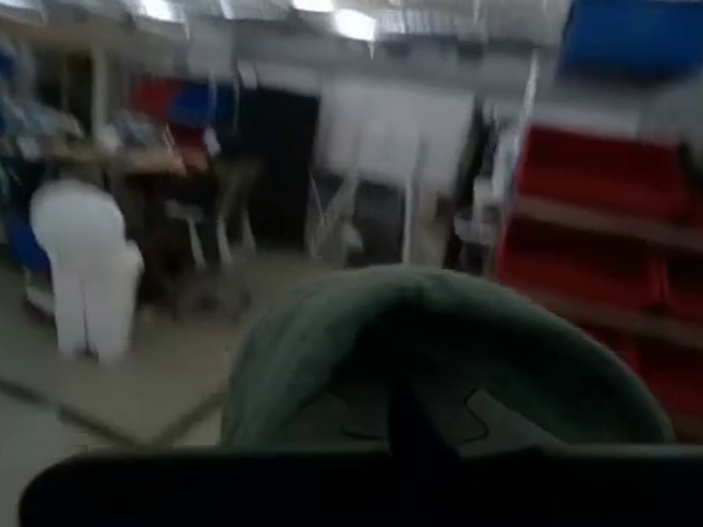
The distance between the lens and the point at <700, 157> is 1587 millimeters.
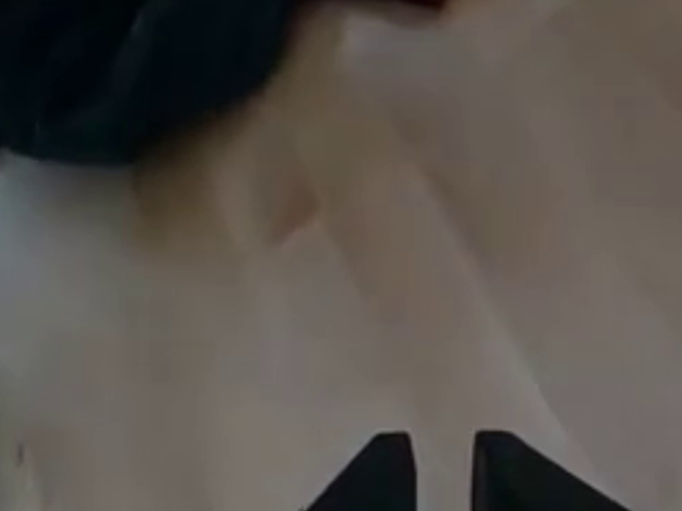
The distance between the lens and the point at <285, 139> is 405 millimeters.
